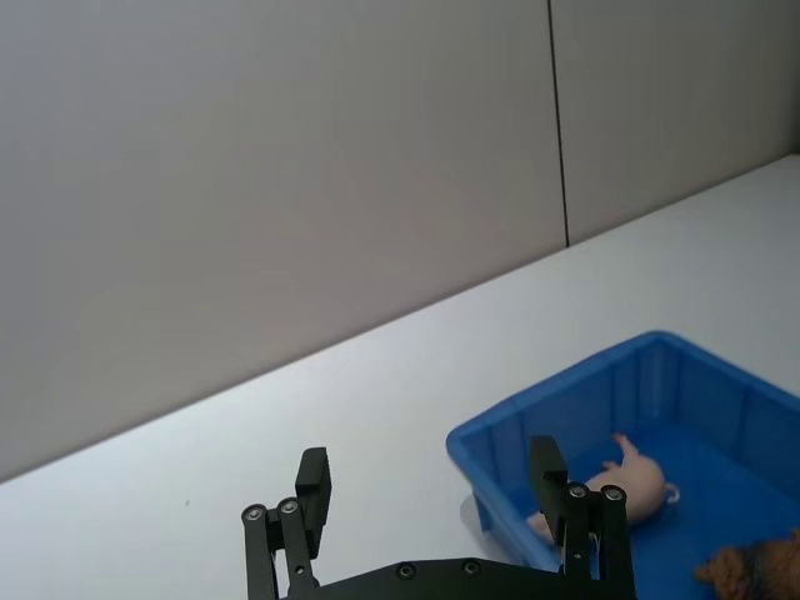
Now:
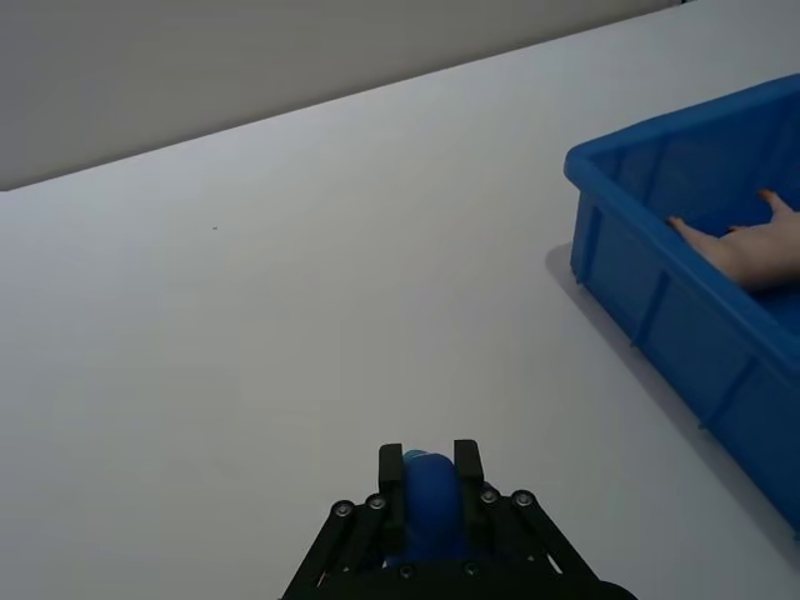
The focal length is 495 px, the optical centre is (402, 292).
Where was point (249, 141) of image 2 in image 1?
[223, 410]
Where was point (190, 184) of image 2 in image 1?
[171, 458]
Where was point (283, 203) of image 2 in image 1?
[247, 471]
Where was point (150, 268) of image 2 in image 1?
[130, 550]
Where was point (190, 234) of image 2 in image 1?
[168, 511]
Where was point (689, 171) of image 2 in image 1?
[552, 429]
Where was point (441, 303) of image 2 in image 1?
[375, 561]
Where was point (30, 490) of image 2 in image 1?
out of view
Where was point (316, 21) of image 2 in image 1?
[276, 307]
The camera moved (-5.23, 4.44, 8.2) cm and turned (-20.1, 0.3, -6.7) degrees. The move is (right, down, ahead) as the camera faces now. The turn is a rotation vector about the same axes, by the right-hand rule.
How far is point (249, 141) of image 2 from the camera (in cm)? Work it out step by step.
Match in image 1: (223, 410)
Lens distortion: small
Corrected for the turn = (223, 410) rotated by (20.1, -0.3, 6.7) degrees = (220, 213)
Shift in y = 213 - 141 = 72 px
Pixels from centre = 213 - 292 = -79 px
Depth = (focal length * move down - pixels from centre * move ahead) / shift = (495 * 4.44 - (-79) * 8.2) / 72 = (2197.8 - (-647.8)) / 72 = 2845.6 / 72 = 39.5 cm
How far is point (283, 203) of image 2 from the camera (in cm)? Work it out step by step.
Match in image 1: (247, 471)
Lens distortion: small
Corrected for the turn = (247, 471) rotated by (20.1, -0.3, 6.7) degrees = (244, 273)
Shift in y = 273 - 203 = 70 px
Pixels from centre = 273 - 292 = -19 px
Depth = (focal length * move down - pixels from centre * move ahead) / shift = (495 * 4.44 - (-19) * 8.2) / 70 = (2197.8 - (-155.8)) / 70 = 2353.6 / 70 = 33.6 cm
